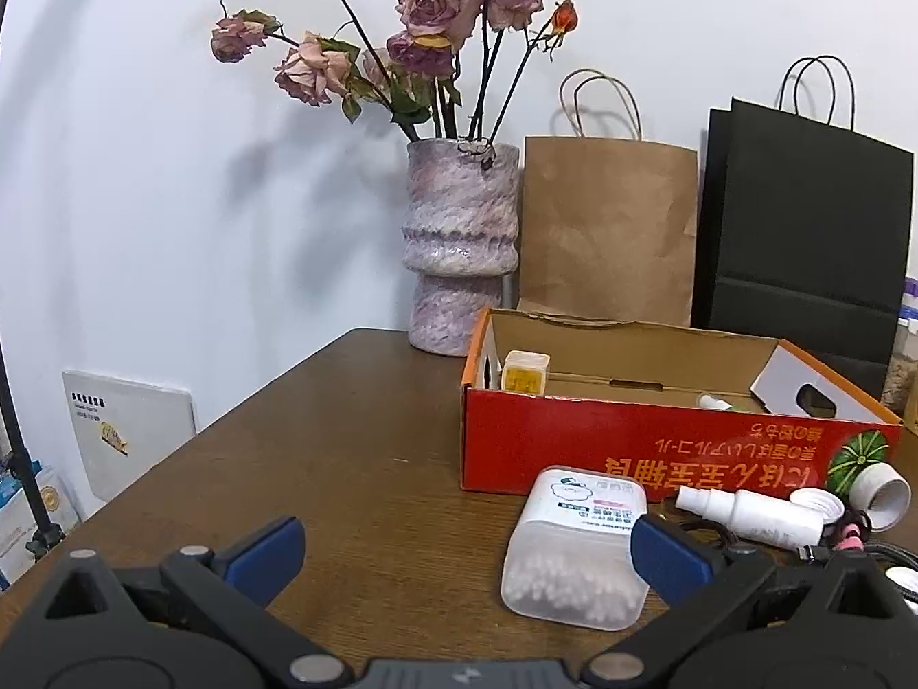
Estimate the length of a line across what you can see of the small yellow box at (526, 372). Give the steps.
Physical size: about 4.1 cm
Endpoints: (502, 369), (547, 375)
Apparent size = sqrt((547 - 502)^2 + (375 - 369)^2) = 45 px
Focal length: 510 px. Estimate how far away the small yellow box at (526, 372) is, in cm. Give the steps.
Depth = focal length * physical size / apparent size = 510 * 4.1 / 45 = 46.5 cm
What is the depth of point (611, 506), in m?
0.237
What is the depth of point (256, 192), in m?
0.674
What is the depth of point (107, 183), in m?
0.712
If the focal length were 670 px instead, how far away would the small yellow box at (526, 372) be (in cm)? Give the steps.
Depth = focal length * physical size / apparent size = 670 * 4.1 / 45 = 61.0 cm
